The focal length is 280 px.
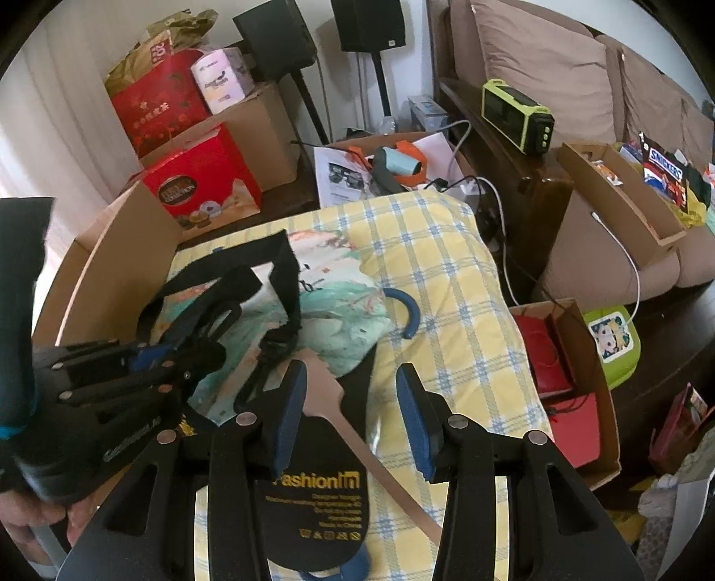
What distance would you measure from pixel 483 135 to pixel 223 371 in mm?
569

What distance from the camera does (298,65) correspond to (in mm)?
495

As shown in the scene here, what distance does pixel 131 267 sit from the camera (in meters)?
0.24

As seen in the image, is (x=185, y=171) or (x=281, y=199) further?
(x=281, y=199)

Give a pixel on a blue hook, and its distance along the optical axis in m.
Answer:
(414, 313), 0.211 m

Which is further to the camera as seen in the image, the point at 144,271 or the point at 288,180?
the point at 288,180

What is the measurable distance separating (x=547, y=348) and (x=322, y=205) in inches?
19.75

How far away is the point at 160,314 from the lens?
20.5cm

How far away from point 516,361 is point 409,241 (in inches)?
5.72

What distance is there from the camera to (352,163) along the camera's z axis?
0.62 metres

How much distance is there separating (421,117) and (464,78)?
0.21 meters

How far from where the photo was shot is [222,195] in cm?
56.8

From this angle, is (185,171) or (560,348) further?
(185,171)

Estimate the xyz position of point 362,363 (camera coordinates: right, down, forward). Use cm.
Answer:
(0.7, 4.1, 16.8)

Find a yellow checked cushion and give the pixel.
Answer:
[429, 250]

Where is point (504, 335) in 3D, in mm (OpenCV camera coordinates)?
(117, 30, 185)

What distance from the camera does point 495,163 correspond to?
1.351ft

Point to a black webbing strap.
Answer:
(286, 255)

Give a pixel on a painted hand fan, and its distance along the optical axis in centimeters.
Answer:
[340, 322], 18.5 centimeters

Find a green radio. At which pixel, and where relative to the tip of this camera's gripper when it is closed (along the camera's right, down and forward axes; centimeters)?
(519, 116), offset (25.7, -31.3, 16.6)

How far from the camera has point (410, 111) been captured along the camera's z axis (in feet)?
2.71

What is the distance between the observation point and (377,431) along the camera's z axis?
0.17 m
